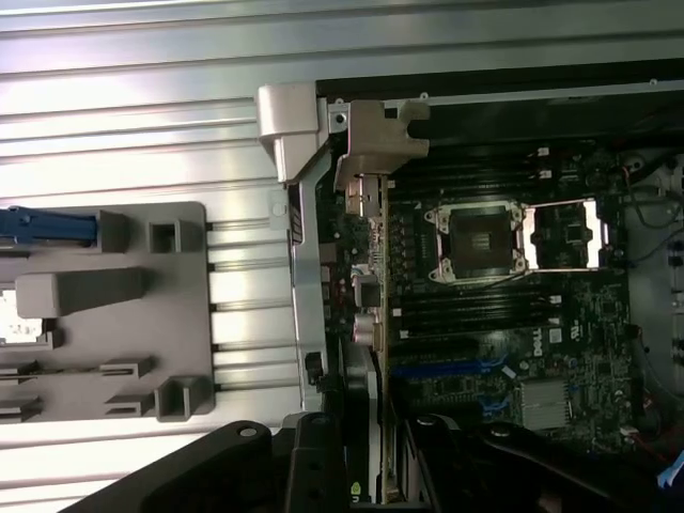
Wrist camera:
A string stretched from the surface at x=323, y=366 to the surface at x=444, y=321 would measure 183 mm.
A string stretched from the surface at x=554, y=311 to the surface at x=667, y=424 would measure 160 mm.
A string stretched from the surface at x=134, y=301 to the surface at x=637, y=374 would measure 495 mm.
The distance between the camera and the surface at x=250, y=267 comes out to 412 mm.
The surface at x=134, y=301 is farther from the camera than the surface at x=323, y=366 by 157 mm.
